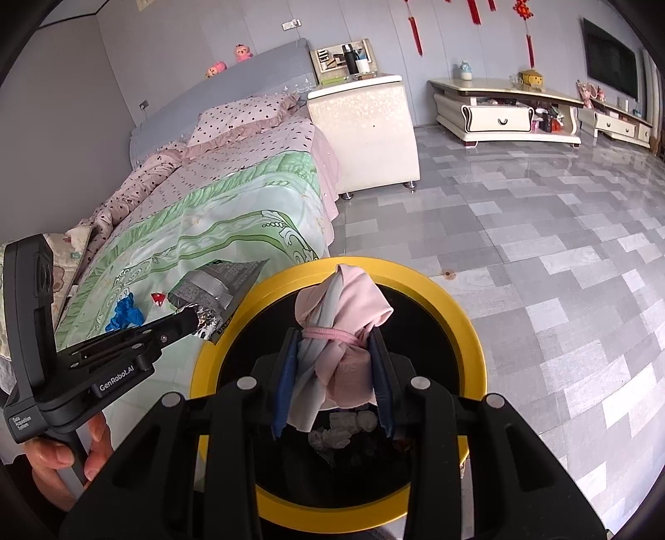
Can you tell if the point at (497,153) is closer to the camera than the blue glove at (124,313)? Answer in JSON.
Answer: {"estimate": false}
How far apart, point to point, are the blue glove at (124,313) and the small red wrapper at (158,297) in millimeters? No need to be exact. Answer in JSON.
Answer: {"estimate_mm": 106}
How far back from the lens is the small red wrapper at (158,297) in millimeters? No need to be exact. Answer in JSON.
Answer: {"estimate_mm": 371}
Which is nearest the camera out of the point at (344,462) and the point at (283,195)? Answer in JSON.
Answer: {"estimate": "point at (344,462)"}
